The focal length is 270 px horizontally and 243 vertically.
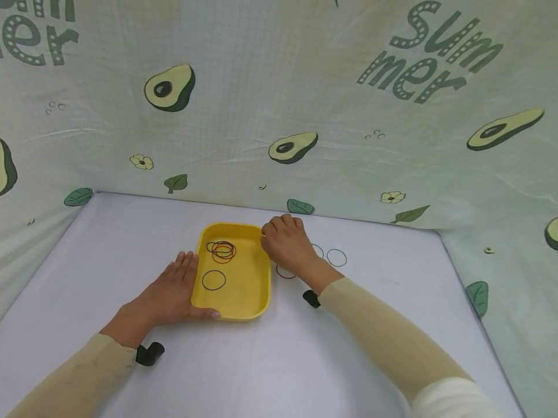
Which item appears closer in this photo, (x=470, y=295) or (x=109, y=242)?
(x=109, y=242)

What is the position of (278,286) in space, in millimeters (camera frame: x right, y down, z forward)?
(-2, 198, 613)

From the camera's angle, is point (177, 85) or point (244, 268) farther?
point (244, 268)

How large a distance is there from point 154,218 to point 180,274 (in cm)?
25.4

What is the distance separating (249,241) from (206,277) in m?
0.15

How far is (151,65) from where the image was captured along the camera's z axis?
0.42 metres

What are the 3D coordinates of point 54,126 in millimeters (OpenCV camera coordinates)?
(-430, -176, 461)

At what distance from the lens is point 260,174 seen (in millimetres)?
649

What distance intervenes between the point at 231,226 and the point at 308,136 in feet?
0.99

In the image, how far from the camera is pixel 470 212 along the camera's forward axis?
28.22 inches

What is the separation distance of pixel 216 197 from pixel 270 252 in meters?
0.29

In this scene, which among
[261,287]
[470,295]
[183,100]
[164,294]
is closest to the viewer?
[164,294]

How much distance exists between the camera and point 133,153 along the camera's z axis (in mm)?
587

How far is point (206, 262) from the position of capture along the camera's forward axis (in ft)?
2.02

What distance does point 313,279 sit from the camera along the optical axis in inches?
19.07

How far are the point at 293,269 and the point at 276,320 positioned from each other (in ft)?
0.44

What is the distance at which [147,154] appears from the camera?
59.4cm

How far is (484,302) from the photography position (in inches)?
24.95

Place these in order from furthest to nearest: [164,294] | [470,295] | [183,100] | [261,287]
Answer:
[470,295] → [261,287] → [183,100] → [164,294]

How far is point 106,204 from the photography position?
26.67 inches

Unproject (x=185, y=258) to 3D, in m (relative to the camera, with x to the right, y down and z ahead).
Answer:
(-0.197, 0.119, 0.545)

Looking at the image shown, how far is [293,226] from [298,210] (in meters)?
0.23

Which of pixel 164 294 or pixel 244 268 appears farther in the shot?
pixel 244 268
